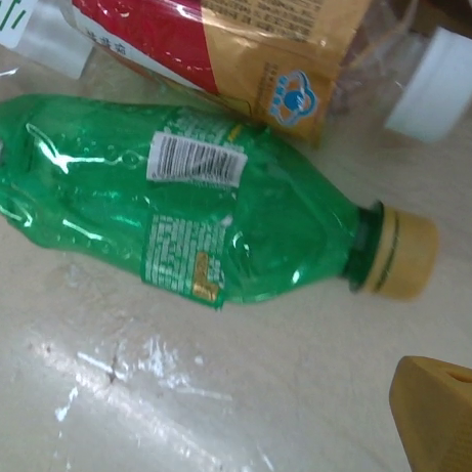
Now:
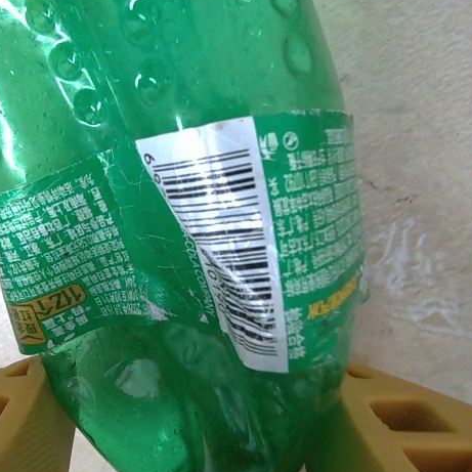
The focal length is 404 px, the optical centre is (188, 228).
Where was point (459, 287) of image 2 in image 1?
[186, 367]
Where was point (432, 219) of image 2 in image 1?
[167, 334]
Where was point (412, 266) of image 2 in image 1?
[163, 359]
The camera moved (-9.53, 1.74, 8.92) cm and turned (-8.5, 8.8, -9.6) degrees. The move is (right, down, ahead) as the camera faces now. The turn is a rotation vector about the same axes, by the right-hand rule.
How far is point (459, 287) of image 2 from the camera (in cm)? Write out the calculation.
In image 1: (186, 367)
Lens distortion: small
Without the rotation = (186, 367) rotated by (8.5, -8.8, 9.6) degrees = (107, 297)
Parallax in x = 107 − 459 = -352 px
Pixels from centre = 107 − 188 = -81 px
Depth = (focal length × move right − pixels from centre × move ahead) ÷ parallax = (404 × (-9.53) − (-81) × 8.92) ÷ (-352) = (-3850.12 − (-722.52)) ÷ (-352) = -3127.6 ÷ (-352) = 8.9 cm
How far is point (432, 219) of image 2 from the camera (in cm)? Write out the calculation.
In image 1: (167, 334)
Lens distortion: small
Without the rotation = (167, 334) rotated by (8.5, -8.8, 9.6) degrees = (93, 264)
Parallax in x = 93 − 432 = -339 px
Pixels from centre = 93 − 188 = -95 px
Depth = (focal length × move right − pixels from centre × move ahead) ÷ parallax = (404 × (-9.53) − (-95) × 8.92) ÷ (-339) = (-3850.12 − (-847.4)) ÷ (-339) = -3002.72 ÷ (-339) = 8.9 cm
